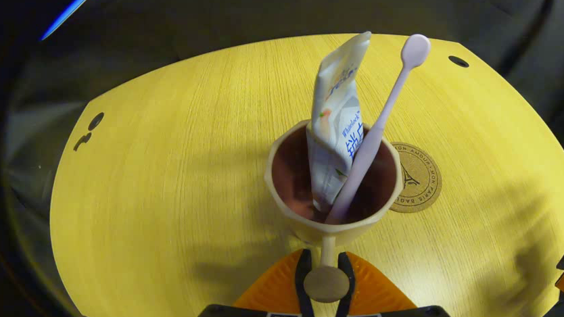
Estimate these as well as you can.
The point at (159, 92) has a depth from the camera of 37 centimeters.
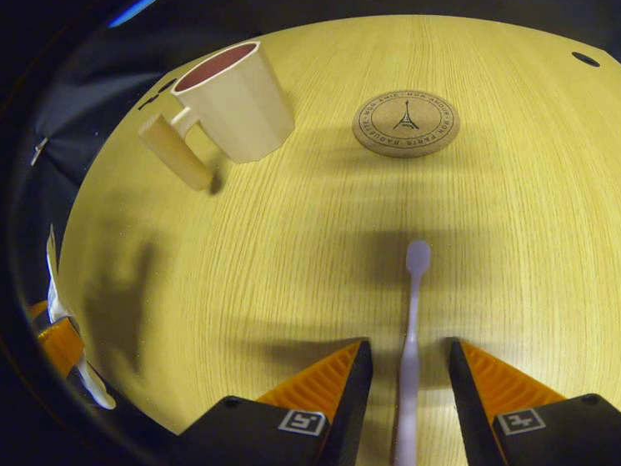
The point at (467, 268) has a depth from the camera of 14 centimeters.
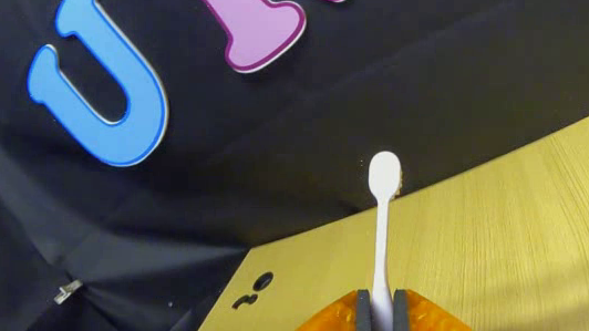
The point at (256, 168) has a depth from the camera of 58 centimeters.
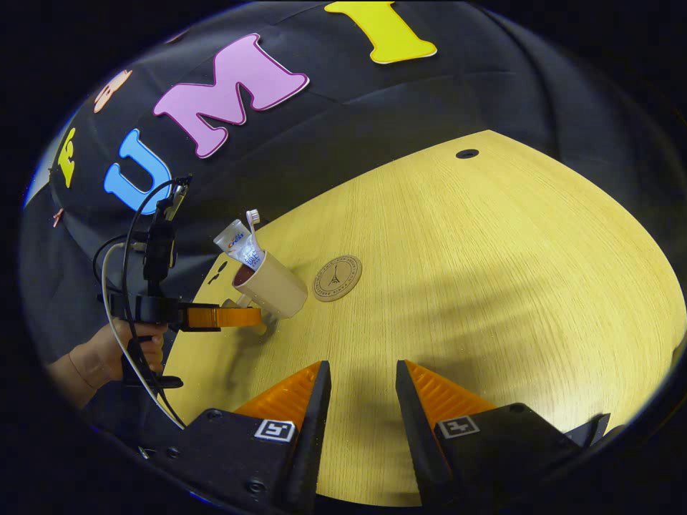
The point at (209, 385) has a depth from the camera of 33 centimeters.
